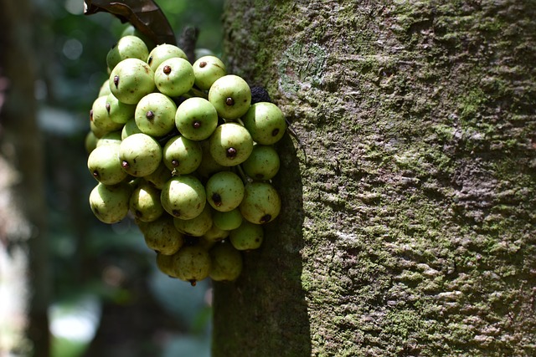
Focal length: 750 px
true distance the unripe fig @ (183, 196) to the cluster of green figs @ (183, 157) (cm):
2.2
larger camera distance the spot at pixel (440, 43) or the spot at pixel (184, 271):
spot at pixel (184, 271)
the unripe fig @ (183, 196) depth value (cm):
40.8
sensor-to-cluster of green figs @ (183, 157) distance (cm):
41.3
range the spot at pixel (499, 298) to the spot at pixel (440, 43) (cm):
13.4
distance from camera to the spot at pixel (435, 238) (cm):
39.1
